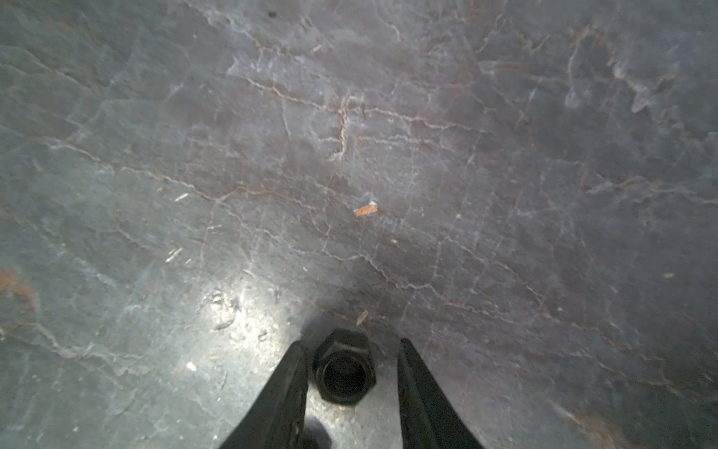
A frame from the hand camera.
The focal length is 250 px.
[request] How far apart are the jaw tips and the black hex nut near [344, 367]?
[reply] 0.4 cm
